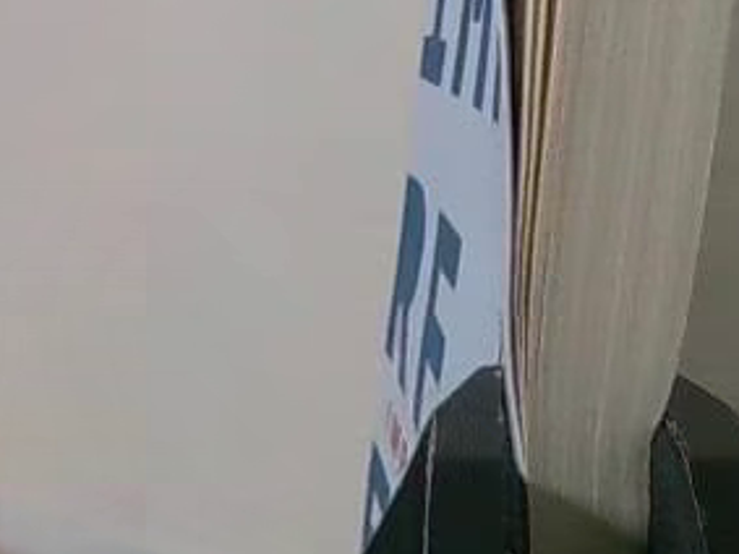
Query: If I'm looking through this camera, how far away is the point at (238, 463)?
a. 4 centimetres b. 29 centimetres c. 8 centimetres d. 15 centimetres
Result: b
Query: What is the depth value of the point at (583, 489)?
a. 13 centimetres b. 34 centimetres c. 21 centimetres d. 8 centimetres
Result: d
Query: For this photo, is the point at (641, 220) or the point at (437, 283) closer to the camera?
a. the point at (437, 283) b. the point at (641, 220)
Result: b
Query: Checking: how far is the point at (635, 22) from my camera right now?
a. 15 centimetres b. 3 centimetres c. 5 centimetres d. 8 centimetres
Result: d
